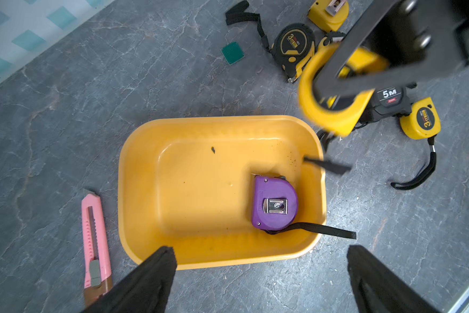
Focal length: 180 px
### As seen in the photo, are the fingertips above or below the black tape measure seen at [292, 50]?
below

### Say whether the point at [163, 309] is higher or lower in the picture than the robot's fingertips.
lower

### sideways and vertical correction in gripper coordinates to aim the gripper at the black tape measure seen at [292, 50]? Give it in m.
0.053m to the right; 0.100m up

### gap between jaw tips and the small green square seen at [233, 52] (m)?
roughly 0.288m

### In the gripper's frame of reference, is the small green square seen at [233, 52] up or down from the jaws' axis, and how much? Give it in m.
0.098m up

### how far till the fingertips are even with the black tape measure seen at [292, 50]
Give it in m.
roughly 0.245m

